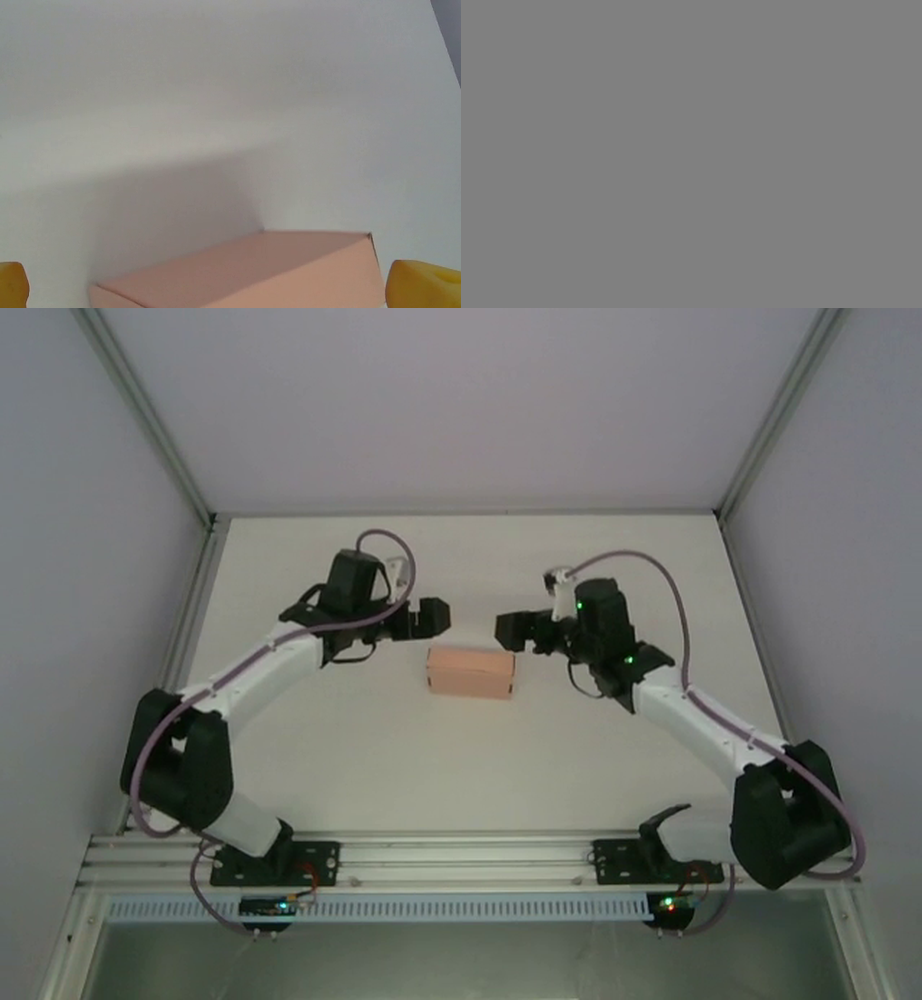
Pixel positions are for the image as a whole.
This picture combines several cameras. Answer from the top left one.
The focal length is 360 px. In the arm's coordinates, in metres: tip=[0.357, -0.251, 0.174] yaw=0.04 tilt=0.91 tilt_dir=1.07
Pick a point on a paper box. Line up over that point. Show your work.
Paper box: at (250, 295)
Going straight down, the gripper lands at: (60, 265)
Error right in the image ≈ 0.062 m
Error up in the image ≈ -0.011 m
Image right, in the arm's axes = (cos(yaw), sin(yaw)) = (cos(0.04), sin(0.04)) = (0.999, 0.040)
Image up, in the arm's axes = (-sin(yaw), cos(yaw)) = (-0.040, 0.999)
Move = error right × image right + error up × image up = 0.062 × (0.999, 0.040) + (-0.011) × (-0.040, 0.999) = (0.062, -0.009) m
New position = tip + move = (0.357, -0.251) + (0.062, -0.009) = (0.419, -0.260) m
Length of the move = √(0.062² + (-0.009)²) = 0.063 m
Already lined up (within 0.02 m)? 0.063 ≥ 0.02, so no
